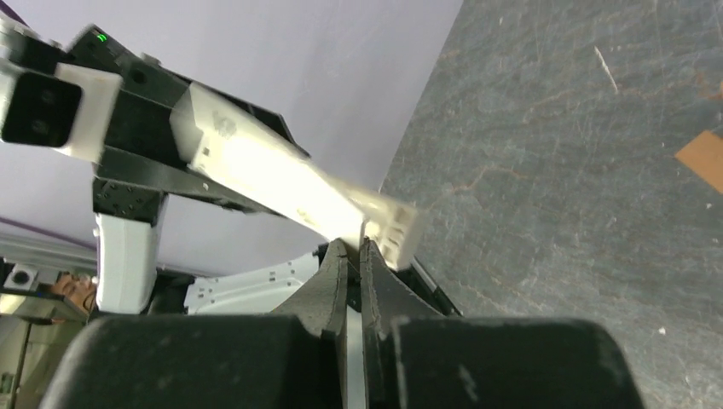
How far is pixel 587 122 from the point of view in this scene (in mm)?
370

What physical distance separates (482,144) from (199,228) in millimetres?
570

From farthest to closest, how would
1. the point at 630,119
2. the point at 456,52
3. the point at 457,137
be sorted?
the point at 456,52
the point at 457,137
the point at 630,119

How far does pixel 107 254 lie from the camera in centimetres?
39.9

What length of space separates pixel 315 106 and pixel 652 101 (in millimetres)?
543

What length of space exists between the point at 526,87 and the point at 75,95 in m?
0.461

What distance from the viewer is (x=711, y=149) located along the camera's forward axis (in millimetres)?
251

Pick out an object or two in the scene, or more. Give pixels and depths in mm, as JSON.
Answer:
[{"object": "remote control", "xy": [280, 179], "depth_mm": 197}]

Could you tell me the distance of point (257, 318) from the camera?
3.4 cm

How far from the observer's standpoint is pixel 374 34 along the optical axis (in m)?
0.702

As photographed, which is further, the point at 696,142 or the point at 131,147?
the point at 696,142

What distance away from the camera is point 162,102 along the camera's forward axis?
0.736 ft

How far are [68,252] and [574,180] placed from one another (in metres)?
0.839

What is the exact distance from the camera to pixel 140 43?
0.609m

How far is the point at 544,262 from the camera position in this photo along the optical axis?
0.371m

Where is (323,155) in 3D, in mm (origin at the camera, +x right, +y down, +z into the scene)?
(-76, -104, 772)

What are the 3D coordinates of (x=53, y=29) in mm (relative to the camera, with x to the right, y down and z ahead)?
(-479, -275, 571)

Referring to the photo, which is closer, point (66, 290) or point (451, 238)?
point (451, 238)
